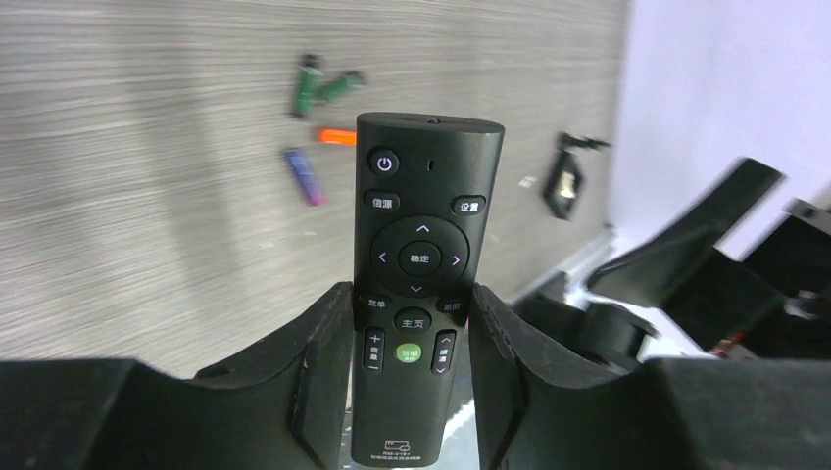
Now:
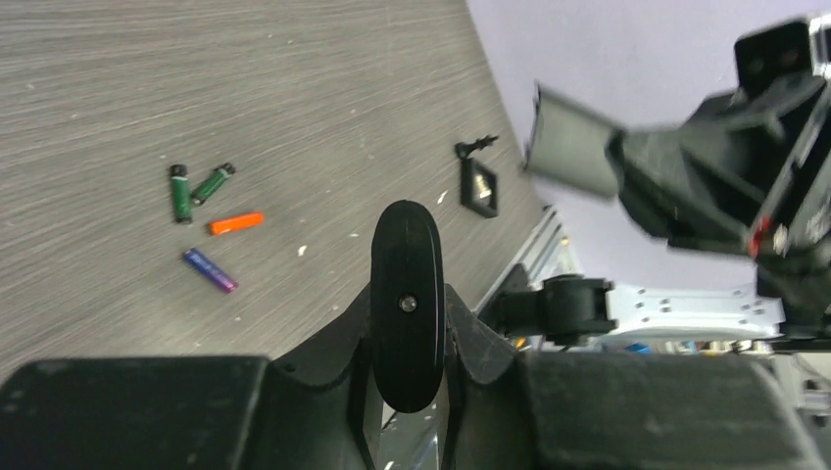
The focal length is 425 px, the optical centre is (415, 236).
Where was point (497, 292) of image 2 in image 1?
[534, 292]
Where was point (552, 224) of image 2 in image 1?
[606, 245]
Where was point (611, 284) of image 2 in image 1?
[654, 332]
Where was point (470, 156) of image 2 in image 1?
[569, 150]
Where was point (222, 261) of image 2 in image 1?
[317, 171]
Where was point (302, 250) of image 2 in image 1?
hidden
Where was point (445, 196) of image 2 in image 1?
[531, 182]
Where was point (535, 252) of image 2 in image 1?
[582, 265]
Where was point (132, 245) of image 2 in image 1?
[245, 123]
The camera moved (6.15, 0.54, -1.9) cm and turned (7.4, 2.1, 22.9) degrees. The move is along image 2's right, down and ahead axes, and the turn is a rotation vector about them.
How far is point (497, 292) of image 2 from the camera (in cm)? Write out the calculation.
In image 1: (534, 292)
Lens distortion: small
Without the rotation = (534, 292) rotated by (-7.4, -2.1, -22.9) degrees = (543, 298)
Shift in x = 543 - 497 = 46 px
Pixels from centre = 543 - 415 = 128 px
Depth = (focal length × move right - pixels from centre × move ahead) / shift = (425 × 6.15 - 128 × (-1.9)) / 46 = (2613.75 - (-243.2)) / 46 = 2856.95 / 46 = 62.1 cm
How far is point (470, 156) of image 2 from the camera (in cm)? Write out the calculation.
In image 1: (569, 150)
Lens distortion: small
Without the rotation = (569, 150) rotated by (-7.4, -2.1, -22.9) degrees = (515, 157)
Shift in x = 515 - 470 = 45 px
Pixels from centre = 515 - 415 = 100 px
Depth = (focal length × move right - pixels from centre × move ahead) / shift = (425 × 6.15 - 100 × (-1.9)) / 45 = (2613.75 - (-190)) / 45 = 2803.75 / 45 = 62.3 cm
